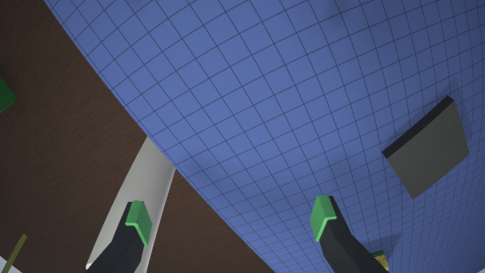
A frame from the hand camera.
What forward advance puts the fingertips level with point [338, 102]? Answer: about 57 mm
Test item: indicate whether the tile at [429, 148] is located left or right of the gripper. Answer: right
Does the hand's line of travel pass point [338, 102] at a distance of 50 mm or less? (yes/no) Answer: no
Tell me the sideways distance I'd have to cover to line up with point [249, 106]. Answer: 14 mm to the right
What is the projected distance from the fingertips to point [249, 106] along the approach direction? Answer: about 61 mm
to reach point [110, 42] do the jaws go right? (yes/no) Answer: no
